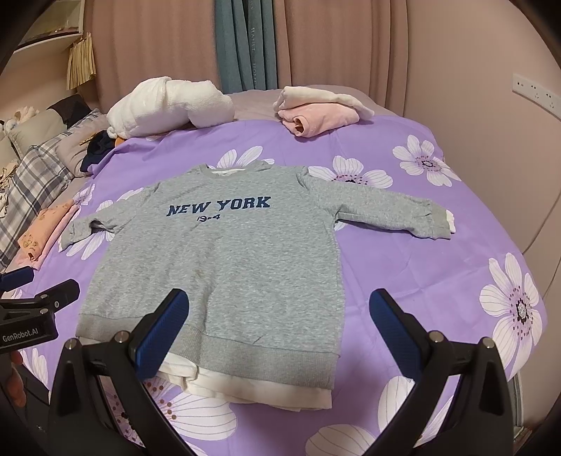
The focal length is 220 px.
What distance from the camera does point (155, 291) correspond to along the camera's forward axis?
0.803ft

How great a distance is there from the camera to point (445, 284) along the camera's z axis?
246 mm

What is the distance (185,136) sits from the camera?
0.58m

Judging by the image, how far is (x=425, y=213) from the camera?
344 millimetres

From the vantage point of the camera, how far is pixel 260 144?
56.1 centimetres

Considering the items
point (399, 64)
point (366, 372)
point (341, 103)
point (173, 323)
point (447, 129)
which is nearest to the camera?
point (173, 323)

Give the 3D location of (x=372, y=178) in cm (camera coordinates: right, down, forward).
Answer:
(21.0, -11.9, 45.8)

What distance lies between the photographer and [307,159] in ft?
1.69

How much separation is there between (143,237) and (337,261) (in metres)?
0.34

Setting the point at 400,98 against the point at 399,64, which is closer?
the point at 399,64

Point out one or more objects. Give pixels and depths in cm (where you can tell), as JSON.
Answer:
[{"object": "folded pink garment", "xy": [315, 112], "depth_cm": 52.3}, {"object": "small grey sweatshirt", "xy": [224, 259], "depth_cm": 29.5}, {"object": "wall", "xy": [491, 70]}]

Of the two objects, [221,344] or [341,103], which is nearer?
[221,344]

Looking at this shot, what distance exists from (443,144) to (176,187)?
1290 mm

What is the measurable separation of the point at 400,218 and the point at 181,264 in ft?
1.21

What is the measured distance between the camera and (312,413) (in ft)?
0.49

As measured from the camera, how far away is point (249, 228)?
1.131ft

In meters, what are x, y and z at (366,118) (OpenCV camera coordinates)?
(0.273, -0.360, 0.589)

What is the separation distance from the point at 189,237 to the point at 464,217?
1.817ft
